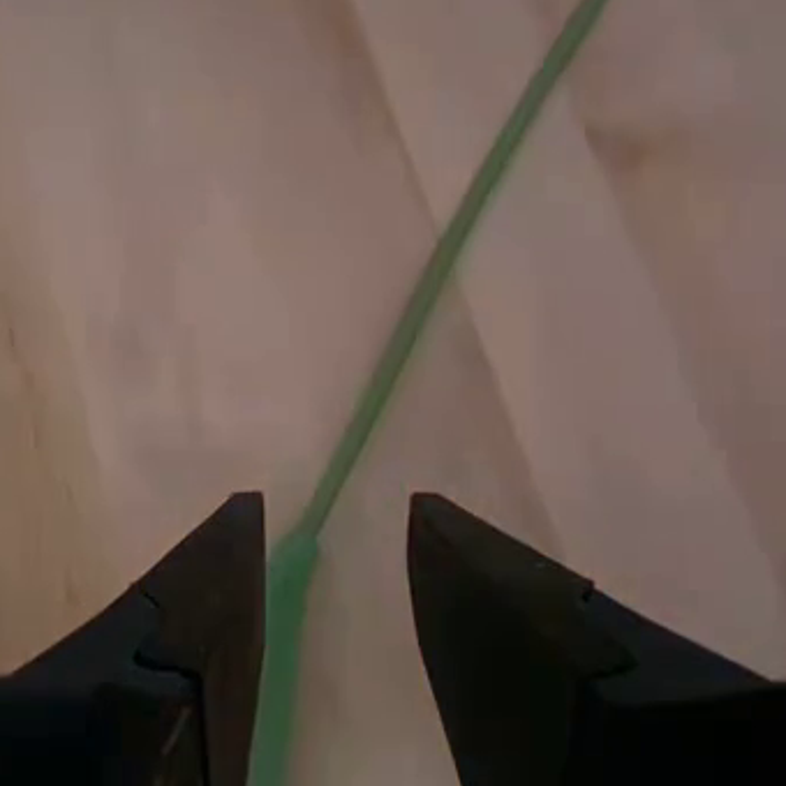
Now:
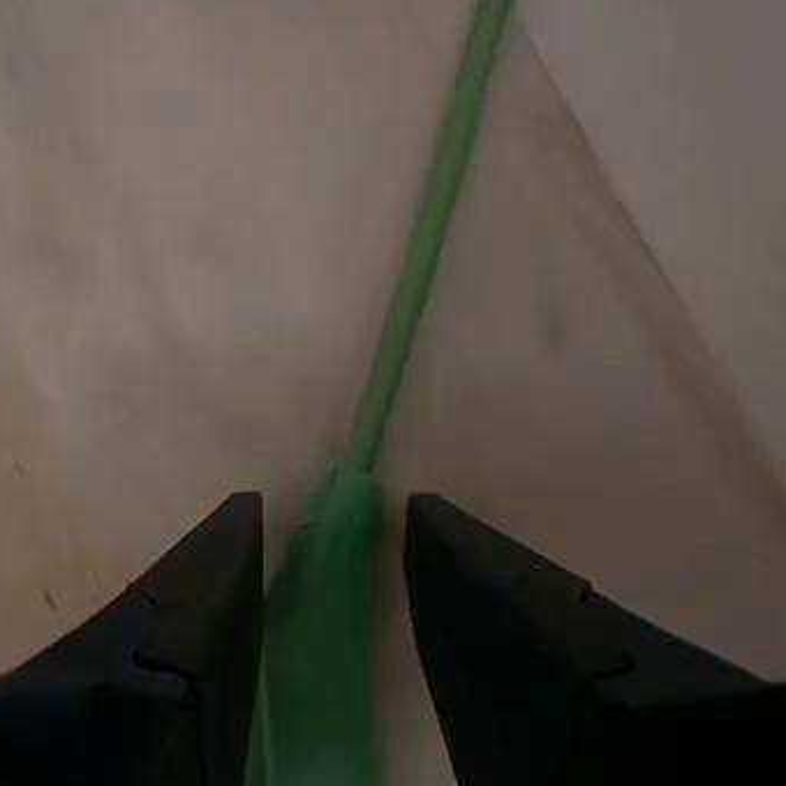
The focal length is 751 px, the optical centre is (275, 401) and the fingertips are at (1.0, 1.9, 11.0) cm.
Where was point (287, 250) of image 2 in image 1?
[285, 377]
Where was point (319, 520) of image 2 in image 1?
[274, 571]
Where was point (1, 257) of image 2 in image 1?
[87, 343]
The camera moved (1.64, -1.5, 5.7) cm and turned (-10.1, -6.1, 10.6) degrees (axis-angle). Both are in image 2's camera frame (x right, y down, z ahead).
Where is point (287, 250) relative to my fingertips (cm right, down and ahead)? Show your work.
Match in image 1: (285, 377)
Lens distortion: small
Without the rotation = (285, 377) rotated by (10.1, 6.1, -10.6) degrees = (349, 233)
Parallax in x = 349 - 287 = 62 px
Pixels from centre = 349 - 275 = 74 px
Depth = (focal length · move right - pixels from centre · move ahead) / parallax = (751 · 1.64 - 74 · 5.7) / 62 = (1231.64 - 421.8) / 62 = 809.84 / 62 = 13.1 cm
Right of the camera = (x - centre x) · depth / focal length = (287 - 275) · 13.1 / 751 = 0.2 cm
Down from the camera = (y - centre y) · depth / focal length = (250 - 401) · 13.1 / 751 = -2.6 cm
From the fingertips = (right, down, depth) - fingertips = (0.2, -2.6, 13.1) - (1.0, 1.9, 11.0) = (-0.8, -4.5, 2.1) cm
Between the fingers? no
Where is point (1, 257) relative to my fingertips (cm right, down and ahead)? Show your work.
Match in image 1: (87, 343)
Lens distortion: small
Without the rotation = (87, 343) rotated by (10.1, 6.1, -10.6) degrees = (146, 239)
Parallax in x = 146 - 1 = 145 px
Pixels from centre = 146 - 275 = -129 px
Depth = (focal length · move right - pixels from centre · move ahead) / parallax = (751 · 1.64 - (-129) · 5.7) / 145 = (1231.64 - (-735.3)) / 145 = 1966.94 / 145 = 13.6 cm
Right of the camera = (x - centre x) · depth / focal length = (1 - 275) · 13.6 / 751 = -5.0 cm
Down from the camera = (y - centre y) · depth / focal length = (257 - 401) · 13.6 / 751 = -2.6 cm
From the fingertips = (right, down, depth) - fingertips = (-5.0, -2.6, 13.6) - (1.0, 1.9, 11.0) = (-6.0, -4.5, 2.6) cm
Between the fingers? no
